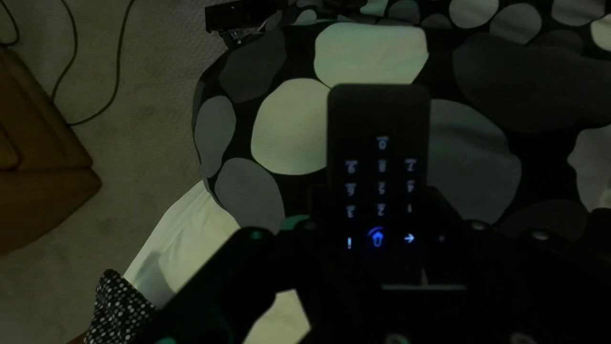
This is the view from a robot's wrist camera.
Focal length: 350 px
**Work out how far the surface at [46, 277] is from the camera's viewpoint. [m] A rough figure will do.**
1.43 metres.

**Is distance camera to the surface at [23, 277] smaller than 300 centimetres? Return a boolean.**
True

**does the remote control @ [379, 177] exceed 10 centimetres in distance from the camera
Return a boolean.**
True

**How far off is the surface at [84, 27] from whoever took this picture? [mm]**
1292 millimetres.

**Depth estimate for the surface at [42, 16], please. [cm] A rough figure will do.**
132 centimetres.

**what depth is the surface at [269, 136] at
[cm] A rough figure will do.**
32 centimetres.

